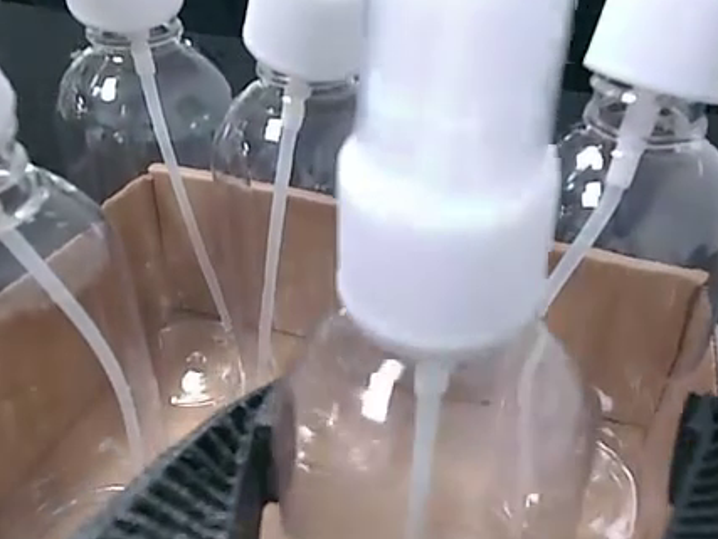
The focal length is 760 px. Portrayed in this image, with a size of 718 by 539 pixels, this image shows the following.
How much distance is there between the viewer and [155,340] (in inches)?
8.66

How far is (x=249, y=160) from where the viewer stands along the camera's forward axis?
0.504 feet

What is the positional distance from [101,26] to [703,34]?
0.11 metres

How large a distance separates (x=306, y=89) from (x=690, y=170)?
0.07 m

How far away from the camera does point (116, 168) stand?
0.554ft

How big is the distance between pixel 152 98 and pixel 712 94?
4.22 inches

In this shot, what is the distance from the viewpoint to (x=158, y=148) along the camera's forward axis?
0.17m

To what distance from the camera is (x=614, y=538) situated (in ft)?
0.57

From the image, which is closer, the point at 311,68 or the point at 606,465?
the point at 311,68

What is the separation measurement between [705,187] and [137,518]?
10.8 centimetres

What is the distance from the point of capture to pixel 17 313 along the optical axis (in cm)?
11.7

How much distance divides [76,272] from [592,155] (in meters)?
0.09

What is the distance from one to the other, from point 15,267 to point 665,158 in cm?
10.7

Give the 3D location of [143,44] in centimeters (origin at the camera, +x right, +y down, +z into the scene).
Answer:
(-4.3, -4.5, 15.4)

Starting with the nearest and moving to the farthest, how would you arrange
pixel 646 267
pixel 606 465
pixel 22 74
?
1. pixel 646 267
2. pixel 606 465
3. pixel 22 74

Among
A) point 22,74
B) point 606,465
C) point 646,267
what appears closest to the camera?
point 646,267

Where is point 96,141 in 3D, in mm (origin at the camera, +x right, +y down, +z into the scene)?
(-55, -27, 163)

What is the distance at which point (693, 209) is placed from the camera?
13.6 cm

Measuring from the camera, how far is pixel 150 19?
0.496 feet

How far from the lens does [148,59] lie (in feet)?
0.51

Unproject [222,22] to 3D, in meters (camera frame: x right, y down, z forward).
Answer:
(-0.102, -0.185, 0.573)

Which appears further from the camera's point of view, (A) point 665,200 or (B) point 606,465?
(B) point 606,465

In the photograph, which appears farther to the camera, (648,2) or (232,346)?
(232,346)
